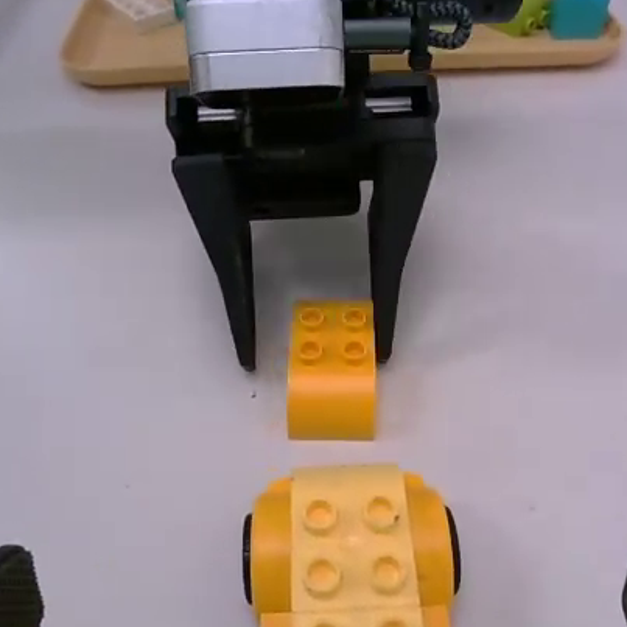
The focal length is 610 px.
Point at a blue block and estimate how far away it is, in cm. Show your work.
Location: (581, 5)
Endpoints: (551, 10), (609, 10)
Span in the image = 609 - 551 = 58 px
Physical span: about 3.7 cm
Distance from the camera = focal length * physical span / span in the image = 610 * 3.7 / 58 = 38.9 cm
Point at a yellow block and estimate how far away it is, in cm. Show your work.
Location: (332, 350)
Endpoints: (332, 302), (332, 439)
Span in the image = 439 - 302 = 137 px
Physical span: about 5.3 cm
Distance from the camera = focal length * physical span / span in the image = 610 * 5.3 / 137 = 23.6 cm
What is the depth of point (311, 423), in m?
0.218
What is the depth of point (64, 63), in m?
0.392
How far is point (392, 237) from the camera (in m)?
0.220
